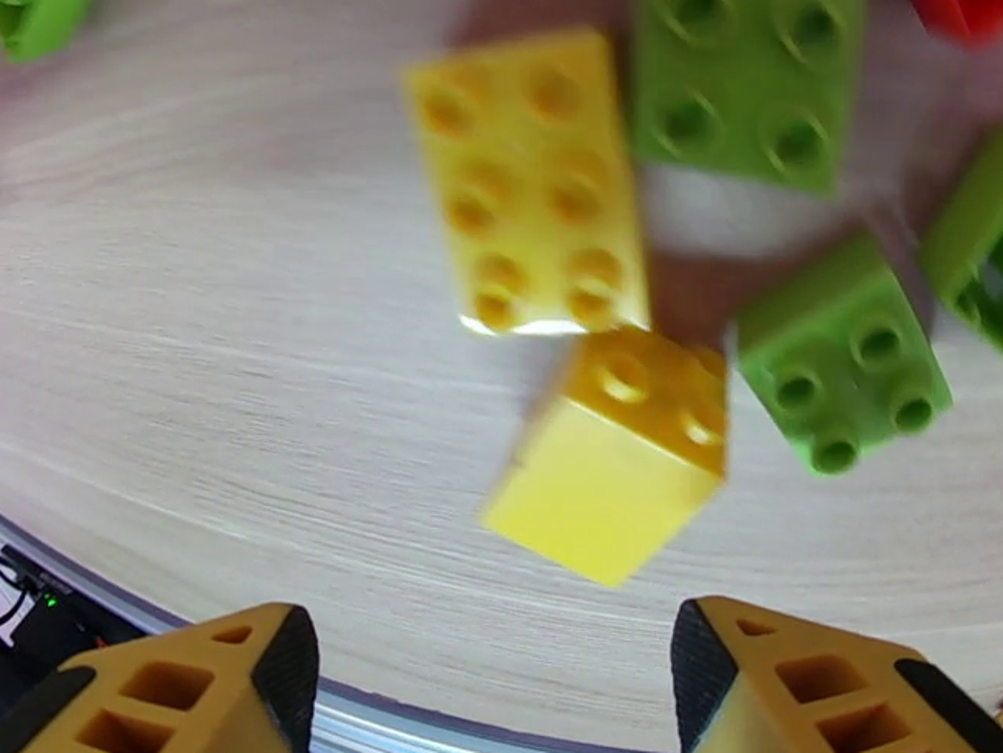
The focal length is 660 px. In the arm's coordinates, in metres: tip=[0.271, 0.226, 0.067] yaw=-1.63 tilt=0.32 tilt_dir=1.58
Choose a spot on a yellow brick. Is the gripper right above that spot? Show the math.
Yellow brick: at (610, 455)
Going straight down, the gripper lands at: (548, 513)
Gap right in the picture ≈ 0.009 m
Gap up in the picture ≈ 0.017 m
Picture right, in the arm's axes = (cos(yaw), sin(yaw)) = (cos(-1.63), sin(-1.63)) = (-0.059, -0.998)
Picture up, in the arm's axes = (-sin(yaw), cos(yaw)) = (0.998, -0.059)
Move = gap right × picture right + gap up × picture up = 0.009 × (-0.059, -0.998) + 0.017 × (0.998, -0.059) = (0.016, -0.010) m
Goal = tip + move = (0.271, 0.226) + (0.016, -0.010) = (0.287, 0.216) m
Distance to move = √(0.016² + (-0.010)²) = 0.019 m
Lined up (within 0.02 m)? 0.019 < 0.02, so yes
